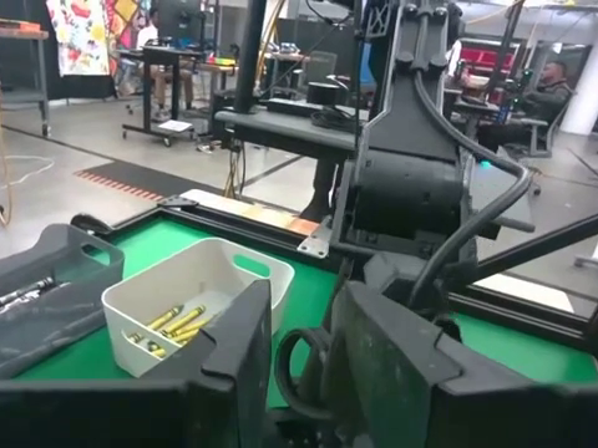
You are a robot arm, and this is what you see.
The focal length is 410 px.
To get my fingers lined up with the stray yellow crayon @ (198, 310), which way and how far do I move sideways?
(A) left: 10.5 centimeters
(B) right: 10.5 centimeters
A
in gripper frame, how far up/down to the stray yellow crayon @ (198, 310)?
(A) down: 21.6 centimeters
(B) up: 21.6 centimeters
A
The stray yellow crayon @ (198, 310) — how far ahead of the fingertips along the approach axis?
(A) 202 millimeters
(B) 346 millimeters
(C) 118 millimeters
B
